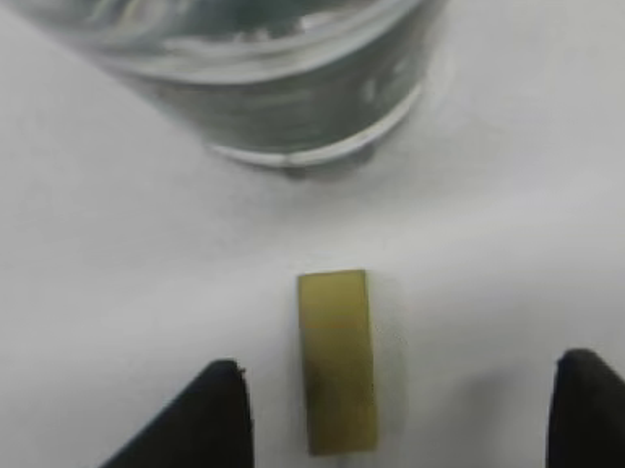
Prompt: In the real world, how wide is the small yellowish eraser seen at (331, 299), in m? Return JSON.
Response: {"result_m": 0.011}

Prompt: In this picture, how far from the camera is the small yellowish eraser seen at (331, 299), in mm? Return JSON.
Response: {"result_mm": 133}

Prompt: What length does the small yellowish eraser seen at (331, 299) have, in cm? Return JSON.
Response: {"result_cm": 3.1}

